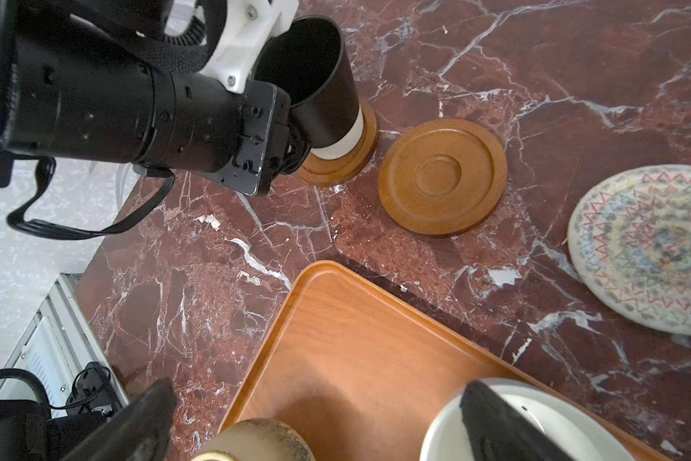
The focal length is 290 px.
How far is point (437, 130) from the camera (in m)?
0.28
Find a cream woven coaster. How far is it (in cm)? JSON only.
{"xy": [657, 248], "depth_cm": 19.2}
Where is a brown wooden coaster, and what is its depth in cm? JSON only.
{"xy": [340, 165], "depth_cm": 31.9}
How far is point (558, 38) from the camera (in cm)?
26.4
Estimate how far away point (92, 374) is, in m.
0.40
